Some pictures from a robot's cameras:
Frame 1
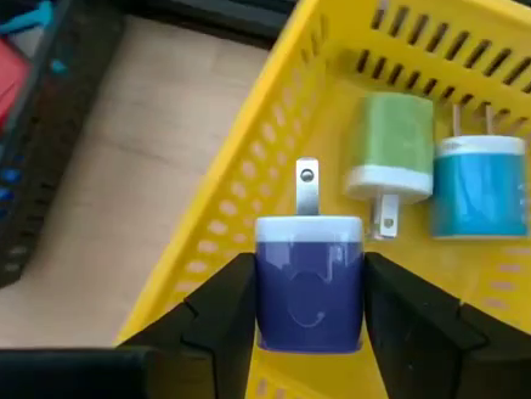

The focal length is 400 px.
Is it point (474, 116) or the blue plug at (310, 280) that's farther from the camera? Point (474, 116)
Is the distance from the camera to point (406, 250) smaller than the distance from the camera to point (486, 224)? No
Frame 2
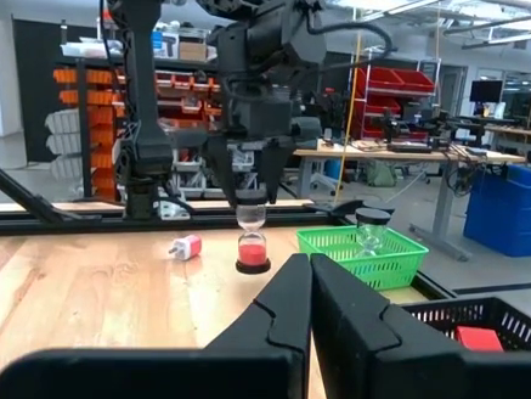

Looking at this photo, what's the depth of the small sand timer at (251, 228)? Approximately 517 mm
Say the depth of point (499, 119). Approximately 4627 mm
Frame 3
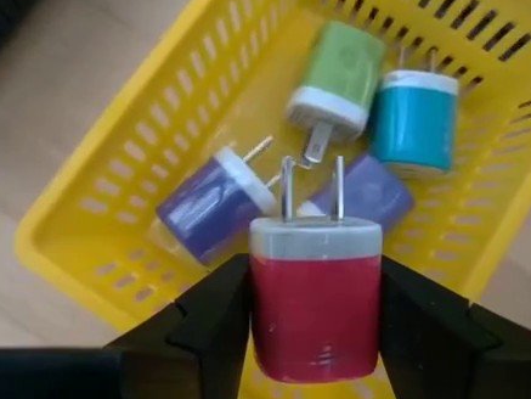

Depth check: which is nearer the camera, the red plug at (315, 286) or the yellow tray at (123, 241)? The red plug
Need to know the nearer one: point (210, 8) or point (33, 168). Point (210, 8)
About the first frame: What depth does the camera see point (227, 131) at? Approximately 178 mm
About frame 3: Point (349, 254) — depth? Approximately 87 mm
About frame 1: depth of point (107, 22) Approximately 168 mm
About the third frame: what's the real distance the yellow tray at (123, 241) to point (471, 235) Approximately 121 mm
